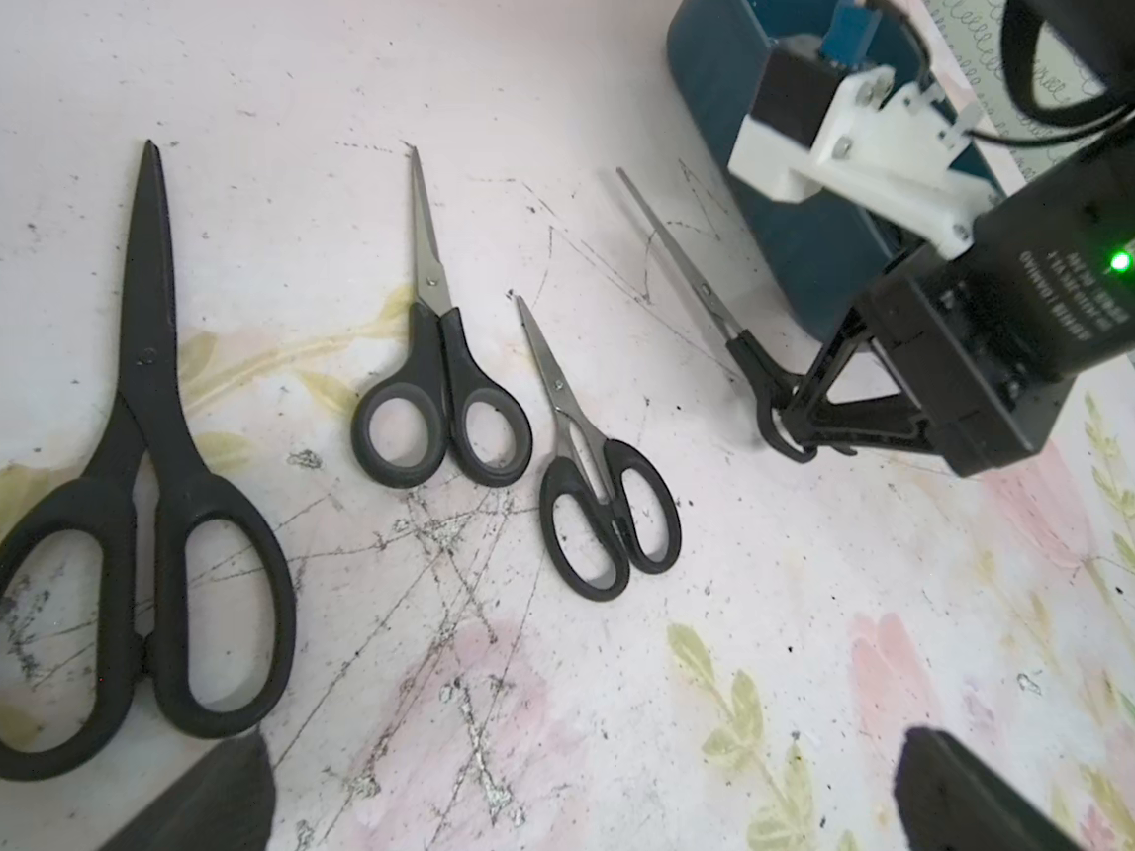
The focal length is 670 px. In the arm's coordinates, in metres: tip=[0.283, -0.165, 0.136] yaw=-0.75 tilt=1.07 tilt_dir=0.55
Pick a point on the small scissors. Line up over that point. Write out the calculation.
Small scissors: pixel (600, 500)
Spot straight below the gripper: (392, 796)
Offset right in the image ≈ 0.065 m
Offset up in the image ≈ 0.093 m
Image right, in the arm's axes = (cos(yaw), sin(yaw)) = (cos(-0.75), sin(-0.75)) = (0.732, -0.682)
Image up, in the arm's axes = (-sin(yaw), cos(yaw)) = (0.682, 0.732)
Move = offset right × image right + offset up × image up = 0.065 × (0.732, -0.682) + 0.093 × (0.682, 0.732) = (0.111, 0.024) m
Target = tip + move = (0.283, -0.165) + (0.111, 0.024) = (0.394, -0.141) m
Distance to move = √(0.111² + 0.024²) = 0.114 m
Lined up before the move (within 0.02 m)? 0.114 ≥ 0.02, so no
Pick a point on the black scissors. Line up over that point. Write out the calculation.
Black scissors: pixel (92, 504)
Spot straight below the gripper: (392, 796)
Offset right in the image ≈ -0.088 m
Offset up in the image ≈ 0.060 m
Image right, in the arm's axes = (cos(yaw), sin(yaw)) = (cos(-0.75), sin(-0.75)) = (0.732, -0.682)
Image up, in the arm's axes = (-sin(yaw), cos(yaw)) = (0.682, 0.732)
Move = offset right × image right + offset up × image up = -0.088 × (0.732, -0.682) + 0.060 × (0.682, 0.732) = (-0.023, 0.104) m
Target = tip + move = (0.283, -0.165) + (-0.023, 0.104) = (0.260, -0.061) m
Distance to move = √((-0.023)² + 0.104²) = 0.107 m
Lined up before the move (within 0.02 m)? 0.107 ≥ 0.02, so no
